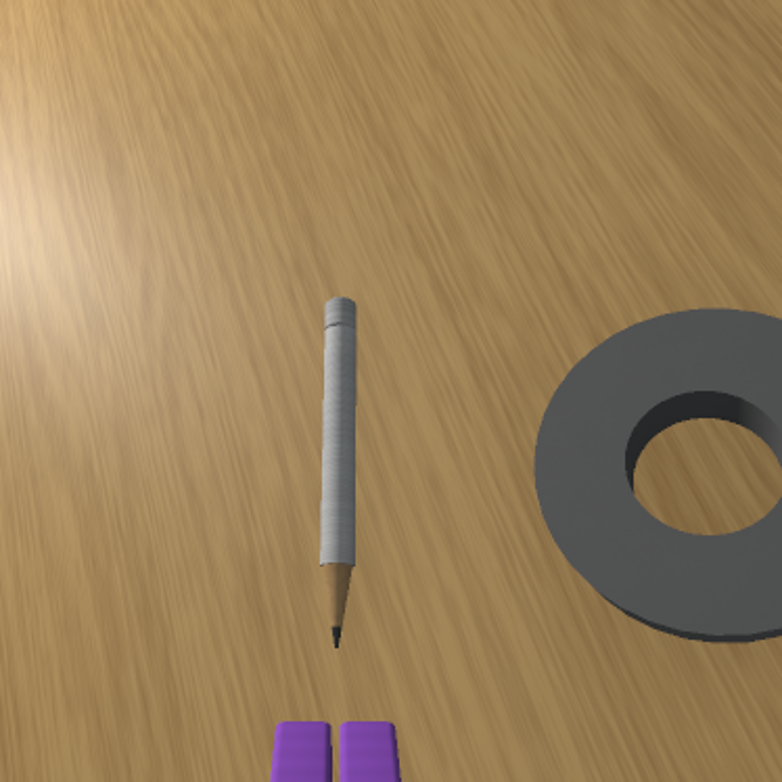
### Give the horizontal offset in the image from the fingertips to the roll of tape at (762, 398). [centimetres] Round it. Answer in a sentence.
It comes to 9 cm to the right.

### Give the horizontal offset in the image from the fingertips to the spot at (553, 180). [centimetres] Round it. Answer in a sentence.
It comes to 6 cm to the right.

### Give the horizontal offset in the image from the fingertips to the spot at (235, 739). [centimetres] Round it. Answer in a sentence.
It comes to 3 cm to the left.

### How far are the pincers' tips from the pen? [centimetres] Round it. Tell me briefly.
About 13 cm straight-line.

### What up/down adjustment of the end effector, in its own frame, centers it on the roll of tape? [centimetres] Round it. Tell me briefly.
2 cm up relative to the gripper axis.

